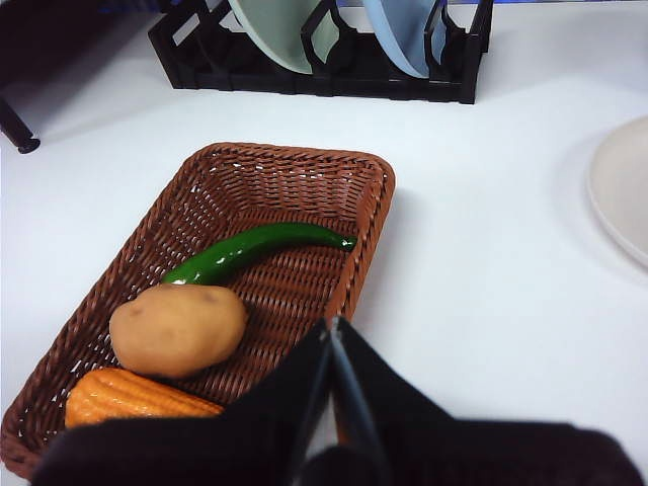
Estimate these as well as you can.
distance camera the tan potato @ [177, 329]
Approx. 0.299 m

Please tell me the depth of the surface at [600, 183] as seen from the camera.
Approx. 0.391 m

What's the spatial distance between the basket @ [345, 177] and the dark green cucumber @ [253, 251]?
Approx. 0.102 m

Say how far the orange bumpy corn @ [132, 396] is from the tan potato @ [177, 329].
Approx. 0.049 m

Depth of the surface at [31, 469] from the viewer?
Approx. 0.264 m

